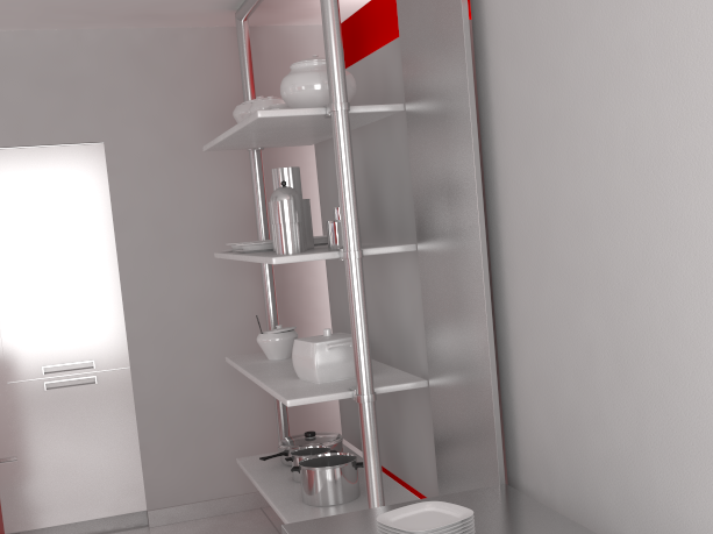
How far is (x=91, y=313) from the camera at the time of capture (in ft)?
17.9

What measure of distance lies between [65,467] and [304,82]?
106 inches

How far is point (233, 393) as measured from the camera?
565cm

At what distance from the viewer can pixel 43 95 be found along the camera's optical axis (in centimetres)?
537

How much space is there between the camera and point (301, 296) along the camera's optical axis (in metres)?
5.74

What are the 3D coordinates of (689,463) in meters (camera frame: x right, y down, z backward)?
(0.75, 0.44, -2.25)

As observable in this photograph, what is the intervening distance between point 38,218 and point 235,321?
1.12 metres

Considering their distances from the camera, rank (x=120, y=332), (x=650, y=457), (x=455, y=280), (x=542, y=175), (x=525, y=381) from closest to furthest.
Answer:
(x=650, y=457)
(x=542, y=175)
(x=525, y=381)
(x=455, y=280)
(x=120, y=332)

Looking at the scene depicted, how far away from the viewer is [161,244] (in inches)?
218

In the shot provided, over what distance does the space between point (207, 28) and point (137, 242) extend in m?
1.18

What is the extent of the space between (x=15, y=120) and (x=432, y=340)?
2.76 metres

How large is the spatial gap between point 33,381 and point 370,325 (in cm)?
187

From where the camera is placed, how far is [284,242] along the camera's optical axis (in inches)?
153

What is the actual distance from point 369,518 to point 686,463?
40.9 inches

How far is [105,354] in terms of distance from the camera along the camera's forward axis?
5.47 meters

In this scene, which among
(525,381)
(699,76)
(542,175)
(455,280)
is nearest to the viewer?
(699,76)

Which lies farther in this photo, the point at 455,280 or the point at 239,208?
the point at 239,208

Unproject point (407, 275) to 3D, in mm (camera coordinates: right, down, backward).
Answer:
(204, 33, -4081)

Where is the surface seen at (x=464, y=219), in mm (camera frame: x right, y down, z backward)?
(341, -150, -3243)

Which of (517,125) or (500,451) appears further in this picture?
(500,451)

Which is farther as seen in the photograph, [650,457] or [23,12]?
[23,12]

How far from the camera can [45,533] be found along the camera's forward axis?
5463 millimetres

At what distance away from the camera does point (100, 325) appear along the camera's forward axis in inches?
215
